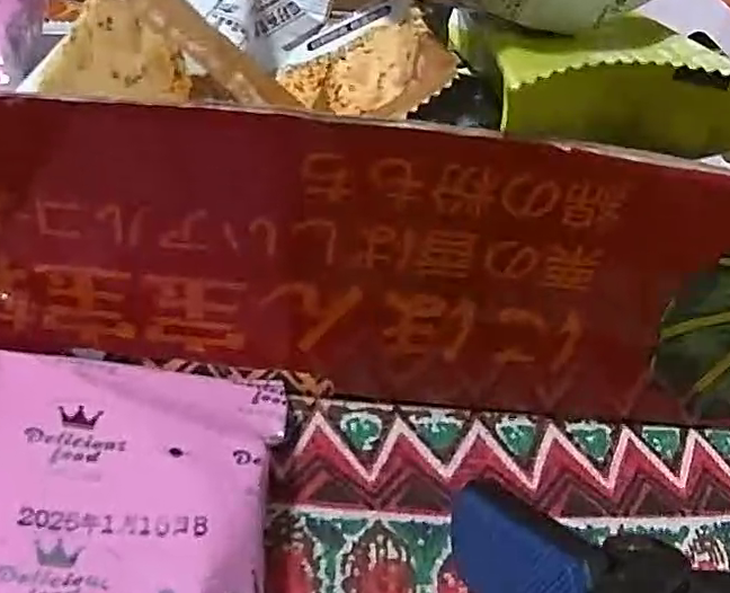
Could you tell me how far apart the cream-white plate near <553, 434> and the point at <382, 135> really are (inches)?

Cream-white plate not visible

Give me the depth of the red snack box near <180, 247>. In inches, please.

5.9

Estimate the distance that separates the point at <434, 139> and the point at <384, 239>. In inches, please.

0.9

What is the depth value of the point at <719, 223> (inches)?

5.9

